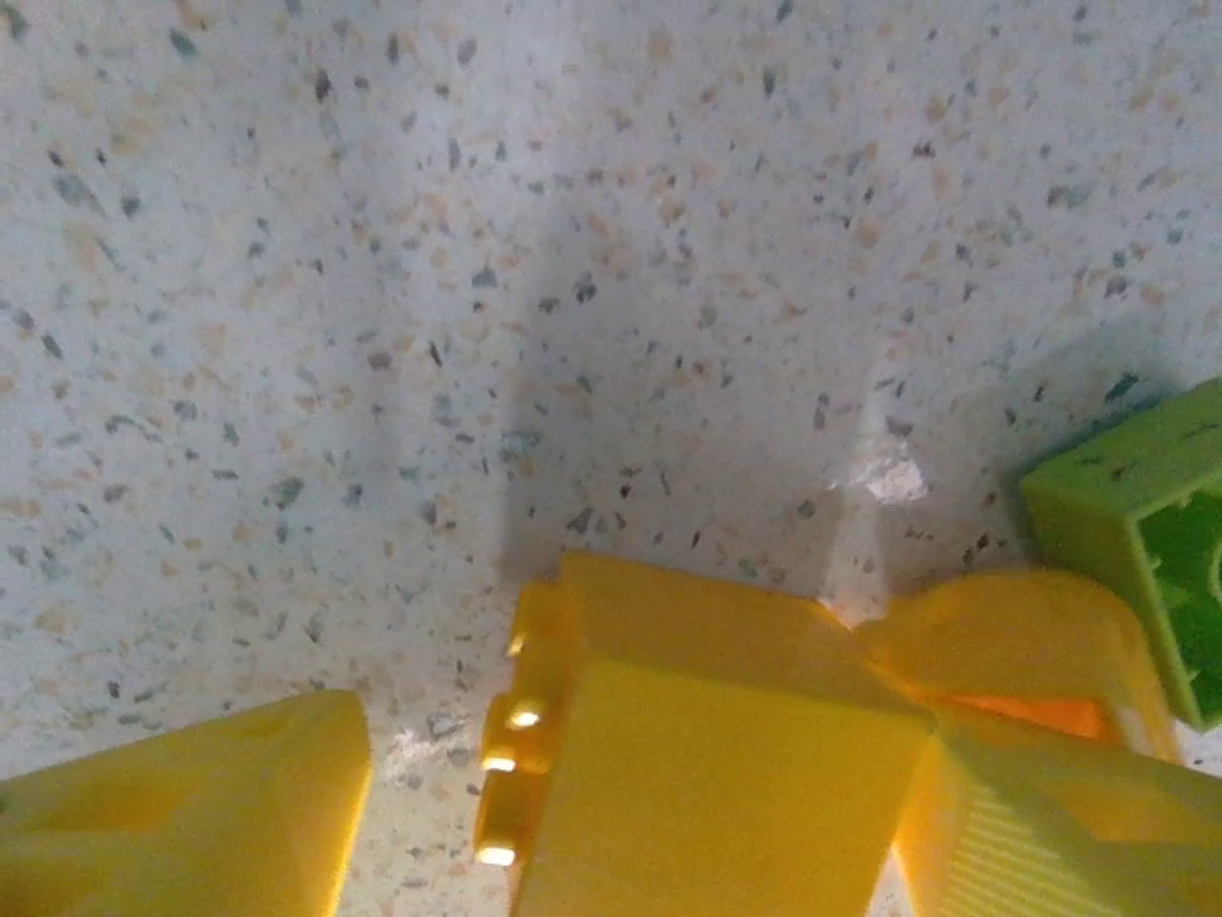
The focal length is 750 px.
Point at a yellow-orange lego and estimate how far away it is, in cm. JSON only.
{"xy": [697, 749], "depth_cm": 7.2}
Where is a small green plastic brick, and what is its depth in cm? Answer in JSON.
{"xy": [1127, 507], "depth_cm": 8.5}
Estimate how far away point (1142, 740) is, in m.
0.076
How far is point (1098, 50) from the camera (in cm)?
9.5
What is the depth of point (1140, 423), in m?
0.100
